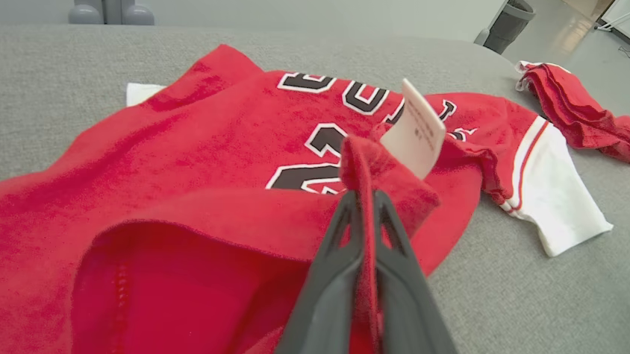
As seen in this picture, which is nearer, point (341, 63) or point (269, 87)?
point (269, 87)

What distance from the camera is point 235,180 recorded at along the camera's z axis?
19.7cm

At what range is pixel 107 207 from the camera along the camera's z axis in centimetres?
17.2

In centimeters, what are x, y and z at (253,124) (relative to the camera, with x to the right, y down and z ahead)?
(-3.5, -3.1, 21.8)

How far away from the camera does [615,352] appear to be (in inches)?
8.80

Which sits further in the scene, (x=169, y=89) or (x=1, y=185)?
(x=169, y=89)

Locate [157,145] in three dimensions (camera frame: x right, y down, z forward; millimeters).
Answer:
(-79, -16, 195)

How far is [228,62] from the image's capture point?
237mm

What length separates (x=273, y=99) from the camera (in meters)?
0.23

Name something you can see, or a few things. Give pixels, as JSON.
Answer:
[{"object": "pale tag", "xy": [416, 130]}]

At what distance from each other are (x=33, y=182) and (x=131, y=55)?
5.94 inches

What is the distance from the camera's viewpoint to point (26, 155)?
19.3 cm

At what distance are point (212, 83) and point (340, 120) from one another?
8.0 centimetres

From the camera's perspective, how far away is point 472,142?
0.26 meters

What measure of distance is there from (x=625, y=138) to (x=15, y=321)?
549 millimetres

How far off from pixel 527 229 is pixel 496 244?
44 mm

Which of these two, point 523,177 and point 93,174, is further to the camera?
point 523,177

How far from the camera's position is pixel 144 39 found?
302 mm
